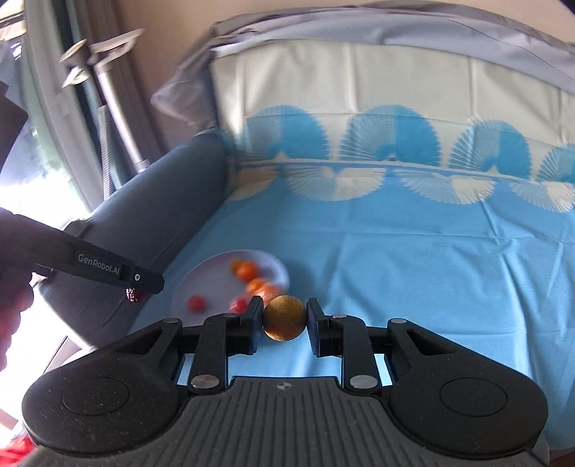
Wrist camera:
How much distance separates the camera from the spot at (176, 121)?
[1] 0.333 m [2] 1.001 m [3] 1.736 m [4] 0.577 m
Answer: [2] 1.001 m
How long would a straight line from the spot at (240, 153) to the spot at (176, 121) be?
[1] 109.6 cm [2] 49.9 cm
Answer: [2] 49.9 cm
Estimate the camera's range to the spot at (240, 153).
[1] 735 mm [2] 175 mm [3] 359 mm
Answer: [1] 735 mm
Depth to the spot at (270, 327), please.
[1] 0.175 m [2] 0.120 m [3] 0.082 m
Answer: [2] 0.120 m
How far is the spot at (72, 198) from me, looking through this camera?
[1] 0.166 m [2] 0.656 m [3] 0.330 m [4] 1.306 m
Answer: [4] 1.306 m
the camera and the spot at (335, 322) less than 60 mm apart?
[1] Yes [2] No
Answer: [2] No
